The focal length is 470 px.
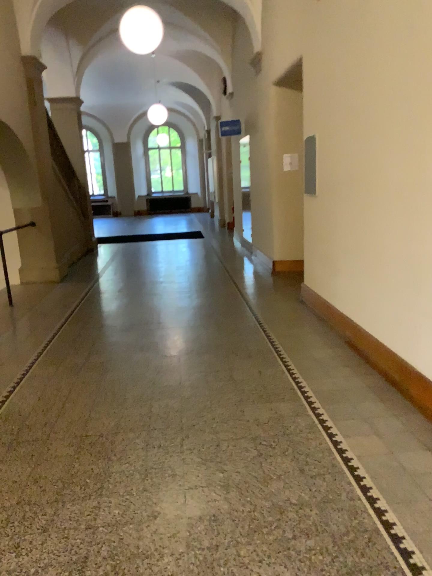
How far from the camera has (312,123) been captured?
4.96 m

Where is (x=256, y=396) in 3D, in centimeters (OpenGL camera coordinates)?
(28, -78, -322)

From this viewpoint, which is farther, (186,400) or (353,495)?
(186,400)

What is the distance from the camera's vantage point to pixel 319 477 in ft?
7.64

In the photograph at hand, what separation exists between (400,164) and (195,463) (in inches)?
86.9

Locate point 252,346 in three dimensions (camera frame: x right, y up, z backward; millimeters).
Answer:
(325, -570, -4156)

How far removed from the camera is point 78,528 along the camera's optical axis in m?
2.06

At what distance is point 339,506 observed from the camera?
2113 mm

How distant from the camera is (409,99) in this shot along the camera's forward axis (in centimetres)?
285

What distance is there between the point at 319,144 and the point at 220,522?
12.2ft

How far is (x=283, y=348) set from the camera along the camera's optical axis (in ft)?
13.3

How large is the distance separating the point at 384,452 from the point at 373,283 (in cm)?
141

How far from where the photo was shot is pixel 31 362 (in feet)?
13.1

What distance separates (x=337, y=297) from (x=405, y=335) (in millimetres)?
1297

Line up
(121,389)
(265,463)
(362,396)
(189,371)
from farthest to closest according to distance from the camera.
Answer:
(189,371) → (121,389) → (362,396) → (265,463)

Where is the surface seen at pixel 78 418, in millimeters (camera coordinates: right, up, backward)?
(-872, -876, -3027)

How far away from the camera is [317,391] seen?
10.6 feet

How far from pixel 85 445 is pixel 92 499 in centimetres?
51

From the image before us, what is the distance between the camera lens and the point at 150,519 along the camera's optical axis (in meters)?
2.09

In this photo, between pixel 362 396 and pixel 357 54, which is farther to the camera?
pixel 357 54

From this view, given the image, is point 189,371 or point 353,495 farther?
point 189,371

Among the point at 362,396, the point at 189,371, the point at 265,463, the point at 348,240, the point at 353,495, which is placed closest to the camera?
the point at 353,495

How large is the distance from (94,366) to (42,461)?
52.4 inches
